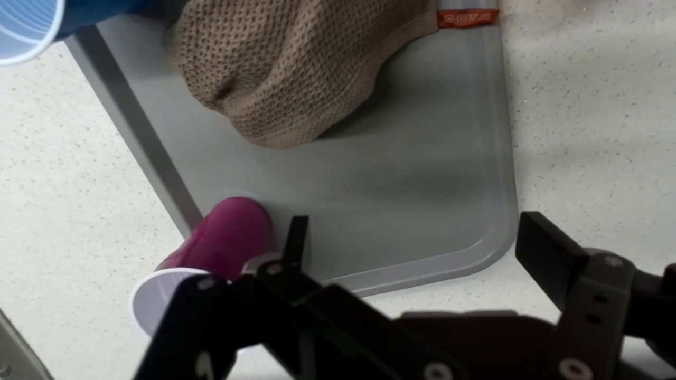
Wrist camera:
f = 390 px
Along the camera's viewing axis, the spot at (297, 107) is two hundred thirty-six millimetres out.
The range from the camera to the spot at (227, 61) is two hundred twenty-seven millimetres.
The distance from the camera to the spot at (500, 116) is three hundred seven millimetres.
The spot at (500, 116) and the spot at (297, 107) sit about one hundred seventy millimetres from each other.
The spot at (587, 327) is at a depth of seventy-nine millimetres.
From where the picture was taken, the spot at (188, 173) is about three hundred fifty-one millimetres away.
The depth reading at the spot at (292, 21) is two hundred seventeen millimetres.
